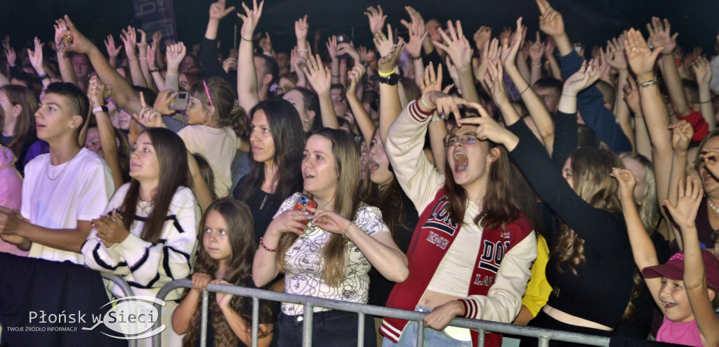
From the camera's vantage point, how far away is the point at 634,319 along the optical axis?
9.09ft

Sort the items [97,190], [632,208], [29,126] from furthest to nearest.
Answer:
[29,126], [97,190], [632,208]

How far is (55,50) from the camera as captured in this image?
5629 millimetres

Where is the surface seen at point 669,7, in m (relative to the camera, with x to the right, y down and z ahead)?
(2.18, -1.17, 4.56)

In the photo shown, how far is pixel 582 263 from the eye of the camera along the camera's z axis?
2.64 m

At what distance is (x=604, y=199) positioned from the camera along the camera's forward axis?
275 centimetres

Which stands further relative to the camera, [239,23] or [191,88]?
[239,23]

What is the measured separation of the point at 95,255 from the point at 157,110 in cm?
116

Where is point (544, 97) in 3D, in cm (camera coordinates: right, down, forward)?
(113, -46, 398)

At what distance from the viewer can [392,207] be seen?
3.26 metres

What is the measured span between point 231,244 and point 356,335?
891 millimetres

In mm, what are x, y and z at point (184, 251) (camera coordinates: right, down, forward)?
(-901, 403, 3336)

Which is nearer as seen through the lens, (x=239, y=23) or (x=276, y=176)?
(x=276, y=176)

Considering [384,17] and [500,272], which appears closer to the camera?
[500,272]

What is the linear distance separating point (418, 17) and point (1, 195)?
287 cm

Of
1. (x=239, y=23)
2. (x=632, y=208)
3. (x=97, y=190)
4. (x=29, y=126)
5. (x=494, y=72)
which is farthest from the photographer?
(x=239, y=23)

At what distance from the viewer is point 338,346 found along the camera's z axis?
2801 mm

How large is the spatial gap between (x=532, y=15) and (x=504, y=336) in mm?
2948

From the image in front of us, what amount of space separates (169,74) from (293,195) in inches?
77.6

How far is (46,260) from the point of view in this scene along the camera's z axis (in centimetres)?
369

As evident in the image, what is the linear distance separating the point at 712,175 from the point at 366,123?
5.71 feet

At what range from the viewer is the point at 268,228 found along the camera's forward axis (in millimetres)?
2797

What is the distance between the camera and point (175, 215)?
133 inches
